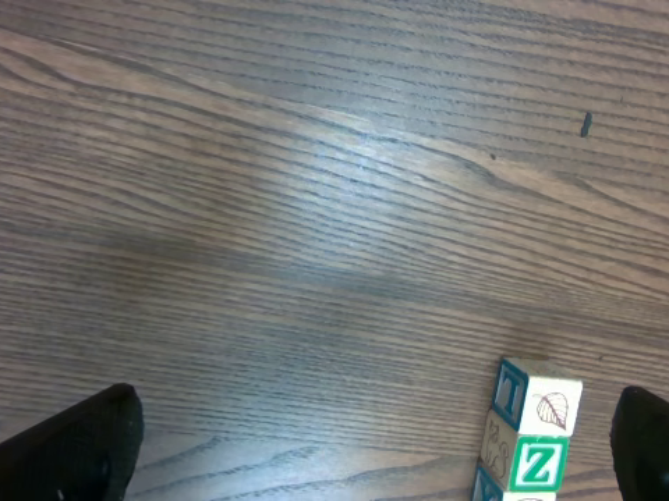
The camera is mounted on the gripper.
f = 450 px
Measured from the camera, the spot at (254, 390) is 0.223 m away.
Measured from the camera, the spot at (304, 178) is 0.214 m away.
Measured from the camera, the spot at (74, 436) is 0.077 m away.
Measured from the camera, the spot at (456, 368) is 0.237 m away.
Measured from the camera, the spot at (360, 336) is 0.227 m away.
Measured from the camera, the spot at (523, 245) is 0.234 m away.
